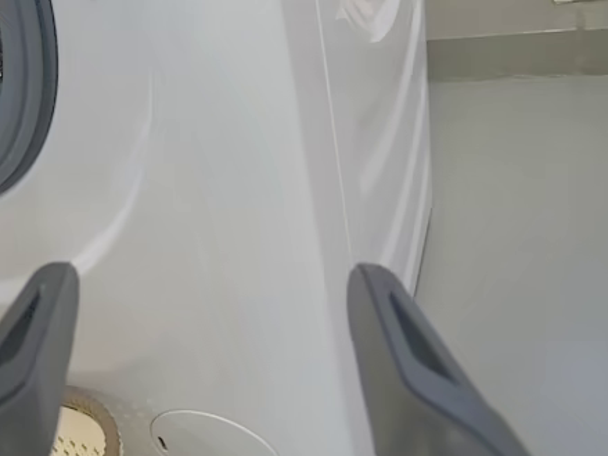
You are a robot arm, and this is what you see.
(1) Locate the machine and estimate the distance from the camera (centimetres). (Use 'unknown' if it's out of view.)
Solution: 248,161, 34.1 centimetres
